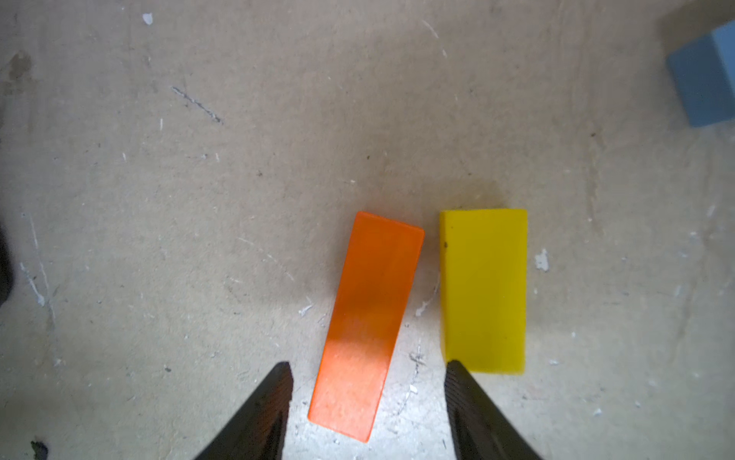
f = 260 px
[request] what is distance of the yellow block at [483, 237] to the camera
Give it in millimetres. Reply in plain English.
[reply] In camera coordinates, the yellow block at [483, 237] has a depth of 98 mm.
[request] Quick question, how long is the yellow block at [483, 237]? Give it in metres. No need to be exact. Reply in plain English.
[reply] Lengthwise, the yellow block at [483, 237] comes in at around 0.06 m.
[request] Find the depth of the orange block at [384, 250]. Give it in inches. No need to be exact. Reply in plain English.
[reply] Relative to the camera, the orange block at [384, 250] sits at a depth of 4 in.
